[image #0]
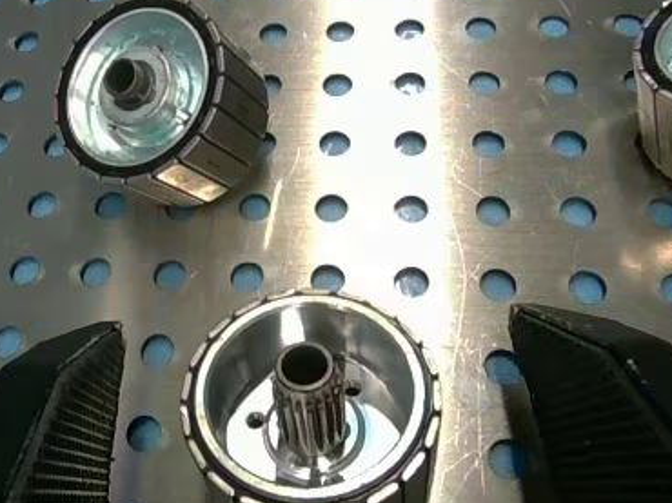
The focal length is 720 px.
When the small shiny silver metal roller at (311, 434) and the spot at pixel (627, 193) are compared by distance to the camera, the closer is the small shiny silver metal roller at (311, 434).
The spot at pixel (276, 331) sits 110 mm from the camera.
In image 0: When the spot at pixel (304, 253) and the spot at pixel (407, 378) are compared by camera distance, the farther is the spot at pixel (304, 253).
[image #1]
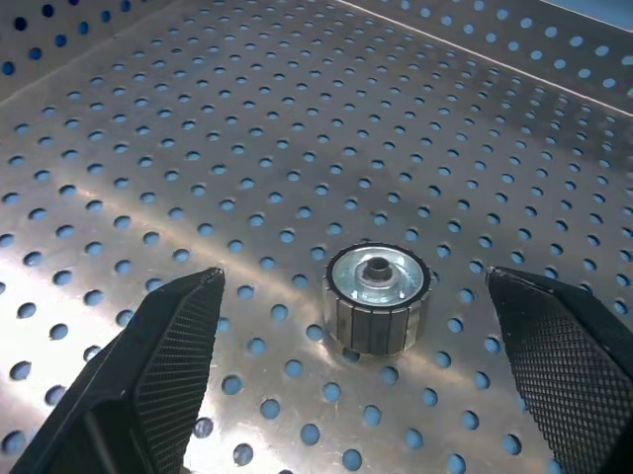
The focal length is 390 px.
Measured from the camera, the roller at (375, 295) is 156 mm away.
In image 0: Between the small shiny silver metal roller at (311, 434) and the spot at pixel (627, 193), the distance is 79 mm.
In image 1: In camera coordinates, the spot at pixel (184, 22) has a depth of 321 mm.
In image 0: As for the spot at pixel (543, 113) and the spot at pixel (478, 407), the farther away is the spot at pixel (543, 113).
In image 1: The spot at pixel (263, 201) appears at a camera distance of 227 mm.
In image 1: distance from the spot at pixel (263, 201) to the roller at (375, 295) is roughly 99 mm
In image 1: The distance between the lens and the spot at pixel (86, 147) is 238 mm.
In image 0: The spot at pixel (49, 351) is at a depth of 91 mm.
